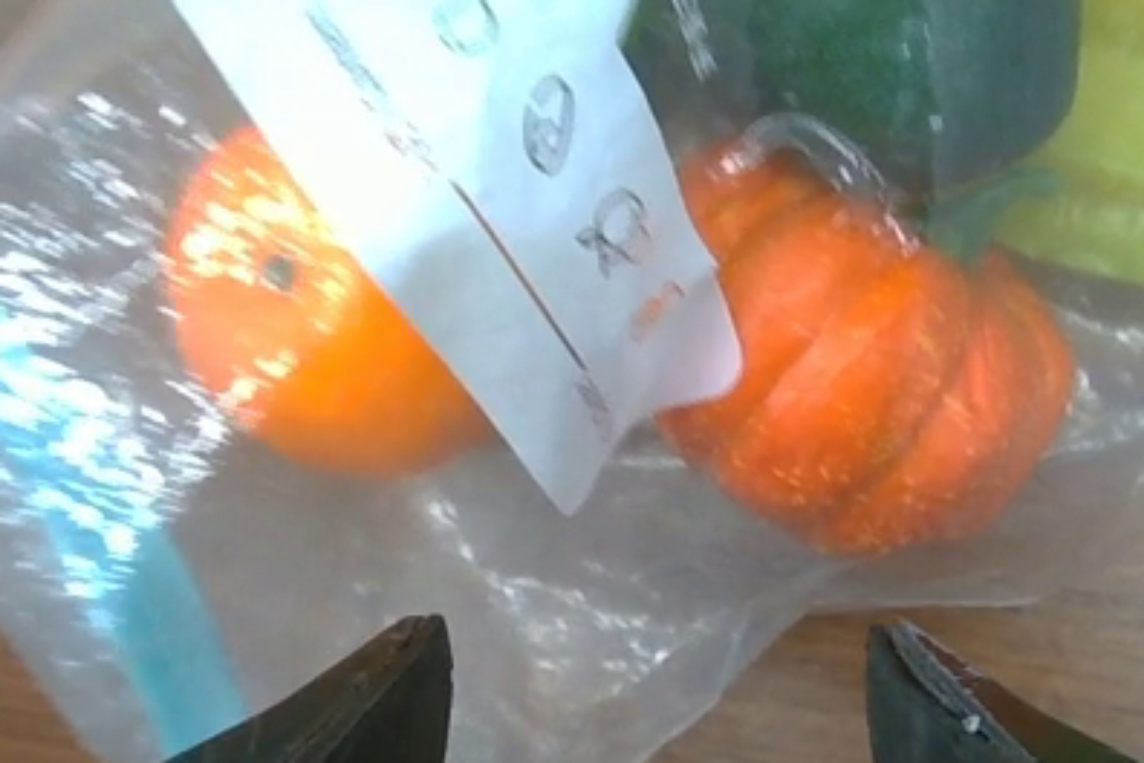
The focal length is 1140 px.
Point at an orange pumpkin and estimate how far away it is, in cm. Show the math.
Location: (899, 406)
Opposite edges: (769, 519), (903, 231)
Span in pixels = √((903 − 769)² + (519 − 231)²) = 318 px
Physical span ≈ 4.8 cm
Depth = focal length × physical span / span in pixels = 1140 × 4.8 / 318 = 17.2 cm
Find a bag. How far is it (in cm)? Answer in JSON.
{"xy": [616, 232], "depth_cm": 14.4}
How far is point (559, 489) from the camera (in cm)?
16.3
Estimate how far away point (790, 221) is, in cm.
16.0
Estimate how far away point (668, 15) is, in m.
0.140
